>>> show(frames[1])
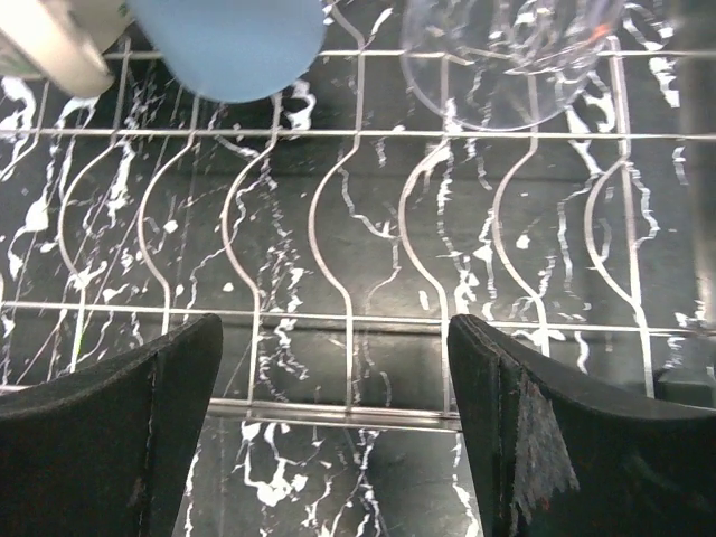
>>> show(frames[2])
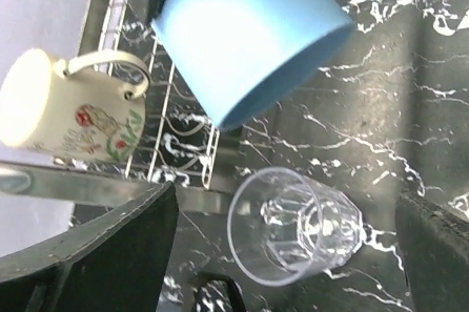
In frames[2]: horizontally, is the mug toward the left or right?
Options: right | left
left
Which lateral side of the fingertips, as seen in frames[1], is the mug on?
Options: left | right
left
